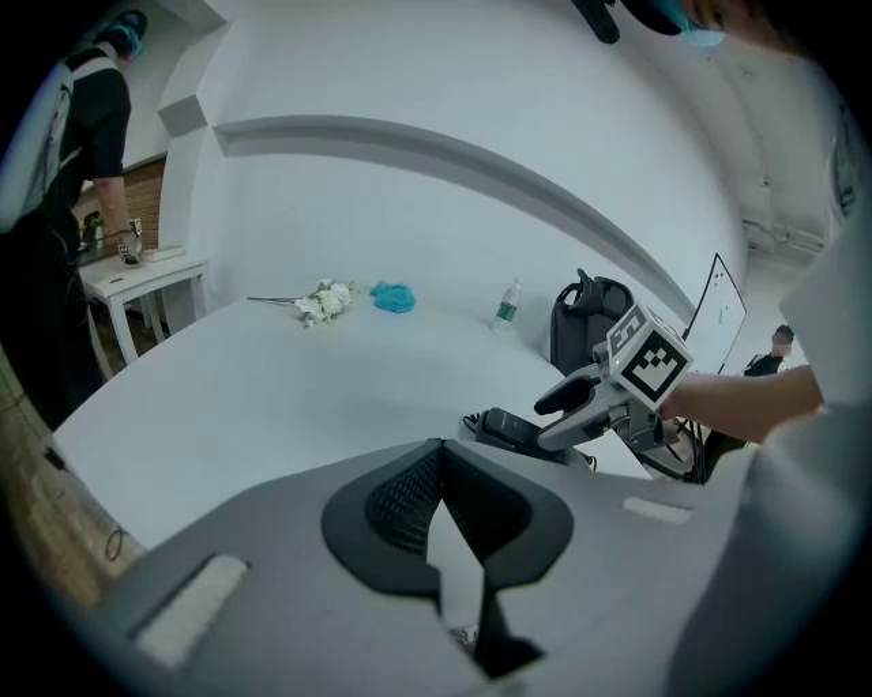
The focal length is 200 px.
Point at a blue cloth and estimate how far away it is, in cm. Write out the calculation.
Location: (391, 296)
Edge pixels: (373, 296), (414, 299)
Span in pixels = √((414 − 373)² + (299 − 296)²) = 41 px
True span ≈ 14.9 cm
Depth = focal length × true span ÷ span in pixels = 200 × 14.9 ÷ 41 = 72.7 cm
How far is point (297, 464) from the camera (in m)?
0.178
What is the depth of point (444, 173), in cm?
81.2
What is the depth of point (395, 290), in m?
0.765
